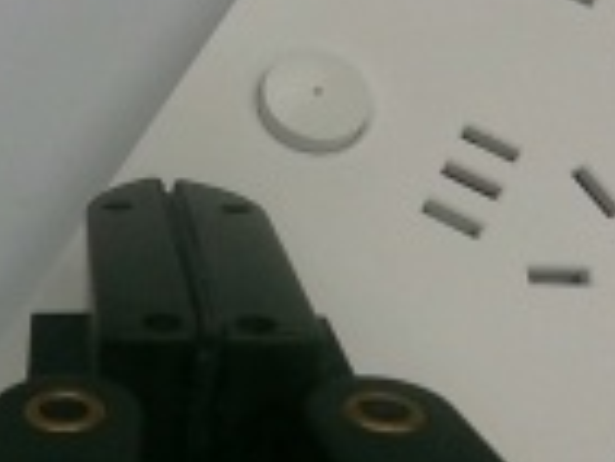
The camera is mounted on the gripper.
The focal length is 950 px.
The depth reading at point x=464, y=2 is 143mm.
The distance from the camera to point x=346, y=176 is 126mm.
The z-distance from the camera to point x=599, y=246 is 128mm.
